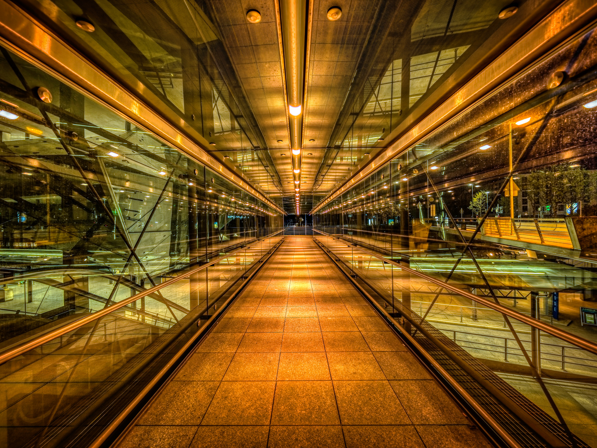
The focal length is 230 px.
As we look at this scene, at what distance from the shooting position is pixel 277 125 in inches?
159

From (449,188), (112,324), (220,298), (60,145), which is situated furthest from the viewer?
(449,188)

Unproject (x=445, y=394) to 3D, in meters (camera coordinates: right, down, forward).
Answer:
(1.05, 1.22, 1.66)

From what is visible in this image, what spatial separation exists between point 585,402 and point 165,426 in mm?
9543

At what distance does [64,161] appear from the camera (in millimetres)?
5218

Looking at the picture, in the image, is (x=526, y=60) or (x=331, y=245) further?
(x=331, y=245)

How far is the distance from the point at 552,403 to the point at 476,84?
90.1 inches

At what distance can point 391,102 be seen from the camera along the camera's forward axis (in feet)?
10.4

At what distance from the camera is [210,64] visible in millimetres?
2461

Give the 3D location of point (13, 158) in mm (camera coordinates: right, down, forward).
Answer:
(-5004, -1155, 4097)

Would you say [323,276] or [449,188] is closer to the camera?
[323,276]

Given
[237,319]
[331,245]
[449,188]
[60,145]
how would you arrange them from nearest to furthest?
[237,319], [60,145], [331,245], [449,188]

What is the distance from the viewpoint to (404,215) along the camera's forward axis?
5690mm

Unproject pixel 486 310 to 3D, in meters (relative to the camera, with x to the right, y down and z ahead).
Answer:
(8.50, 3.89, 10.48)

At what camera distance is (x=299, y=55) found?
1902 mm

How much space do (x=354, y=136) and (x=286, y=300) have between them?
3.29 meters

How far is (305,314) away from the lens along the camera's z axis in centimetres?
315

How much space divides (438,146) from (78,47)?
655 centimetres

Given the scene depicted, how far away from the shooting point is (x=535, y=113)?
5145 mm

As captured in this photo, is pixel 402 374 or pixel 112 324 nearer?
pixel 402 374

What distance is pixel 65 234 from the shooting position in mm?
6894

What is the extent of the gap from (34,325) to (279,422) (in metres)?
5.06

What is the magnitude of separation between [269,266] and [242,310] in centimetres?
353
